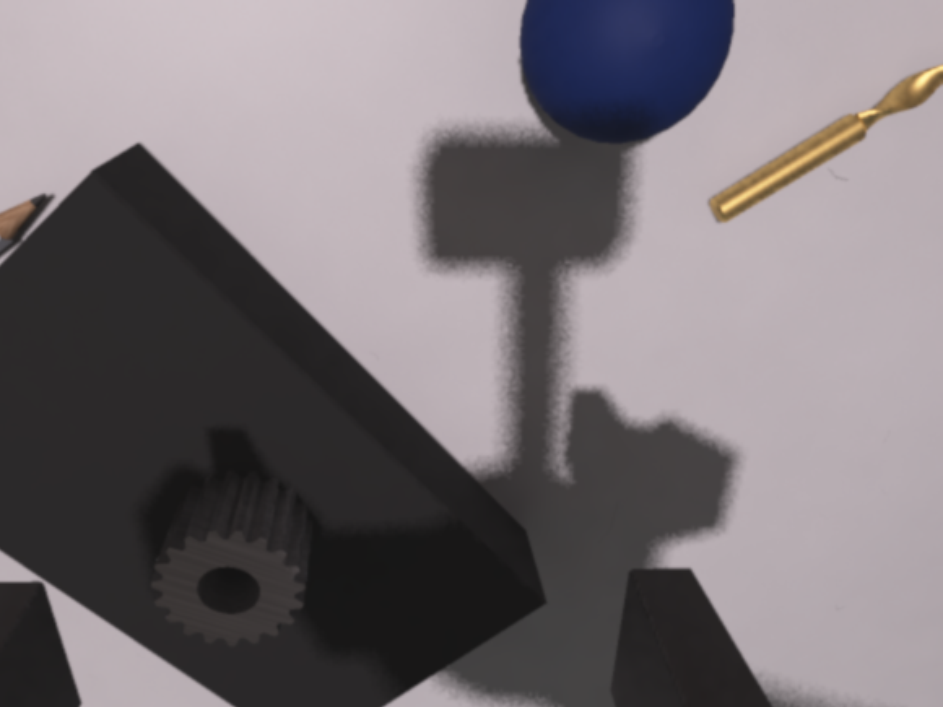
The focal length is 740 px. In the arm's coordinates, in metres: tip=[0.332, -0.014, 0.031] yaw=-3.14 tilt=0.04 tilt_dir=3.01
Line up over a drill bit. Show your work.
Drill bit: at (823, 147)
Going straight down, the gripper lands at: (358, 326)
Offset right in the picture ~ 0.115 m
Offset up in the picture ~ 0.047 m
Picture right, in the arm's axes = (cos(yaw), sin(yaw)) = (cos(-3.14), sin(-3.14)) = (-1.000, -0.002)
Picture up, in the arm's axes = (-sin(yaw), cos(yaw)) = (0.002, -1.000)
Move = offset right * picture right + offset up * picture up = 0.115 * (-1.000, -0.002) + 0.047 * (0.002, -1.000) = (-0.115, -0.047) m
Goal = tip + move = (0.332, -0.014) + (-0.115, -0.047) = (0.217, -0.061) m
Length of the move = sqrt((-0.115)**2 + (-0.047)**2) = 0.124 m
Lined up before the move (within 0.02 m)? 0.124 >= 0.02, so no
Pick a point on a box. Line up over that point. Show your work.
Box: at (174, 397)
Going straight down, the gripper lands at: (358, 326)
Offset right in the picture ~ -0.043 m
Offset up in the picture ~ -0.002 m
Picture right, in the arm's axes = (cos(yaw), sin(yaw)) = (cos(-3.14), sin(-3.14)) = (-1.000, -0.002)
Picture up, in the arm's axes = (-sin(yaw), cos(yaw)) = (0.002, -1.000)
Move = offset right * picture right + offset up * picture up = -0.043 * (-1.000, -0.002) + (-0.002) * (0.002, -1.000) = (0.043, 0.002) m
Goal = tip + move = (0.332, -0.014) + (0.043, 0.002) = (0.375, -0.012) m
Length of the move = sqrt(0.043**2 + 0.002**2) = 0.043 m
Lined up before the move (within 0.02 m)? 0.043 >= 0.02, so no
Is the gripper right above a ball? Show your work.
Ball: at (623, 62)
Going straight down, the gripper lands at: (358, 326)
Offset right in the picture ~ 0.052 m
Offset up in the picture ~ 0.069 m
Picture right, in the arm's axes = (cos(yaw), sin(yaw)) = (cos(-3.14), sin(-3.14)) = (-1.000, -0.002)
Picture up, in the arm's axes = (-sin(yaw), cos(yaw)) = (0.002, -1.000)
Move = offset right * picture right + offset up * picture up = 0.052 * (-1.000, -0.002) + 0.069 * (0.002, -1.000) = (-0.052, -0.069) m
Goal = tip + move = (0.332, -0.014) + (-0.052, -0.069) = (0.280, -0.083) m
Length of the move = sqrt((-0.052)**2 + (-0.069)**2) = 0.086 m
Lined up (within 0.02 m)? 0.086 >= 0.02, so no
